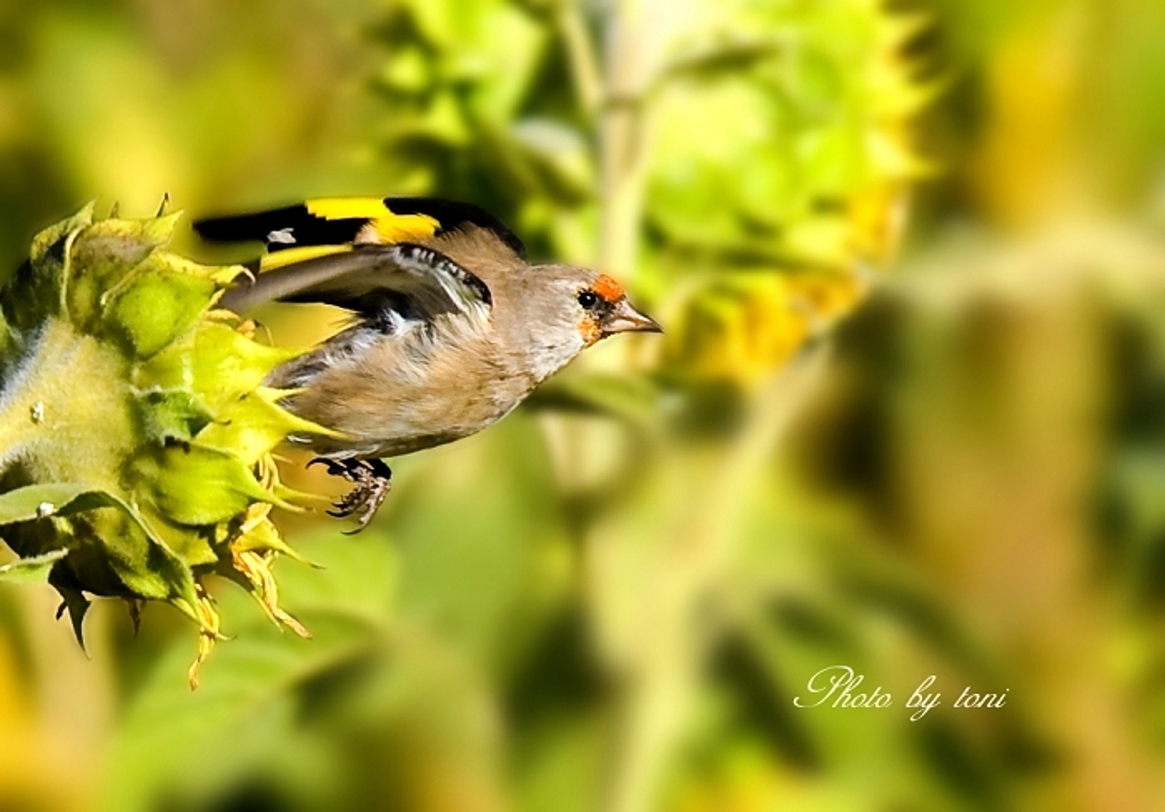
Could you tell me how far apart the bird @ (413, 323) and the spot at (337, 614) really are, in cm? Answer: 11.5cm.
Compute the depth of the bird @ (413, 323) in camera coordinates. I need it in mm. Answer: 529mm.
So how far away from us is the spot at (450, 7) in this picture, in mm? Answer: 655mm.
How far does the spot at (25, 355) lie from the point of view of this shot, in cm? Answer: 41.9cm.
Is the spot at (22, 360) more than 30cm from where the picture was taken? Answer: Yep.
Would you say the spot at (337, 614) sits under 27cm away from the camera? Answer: Nope.
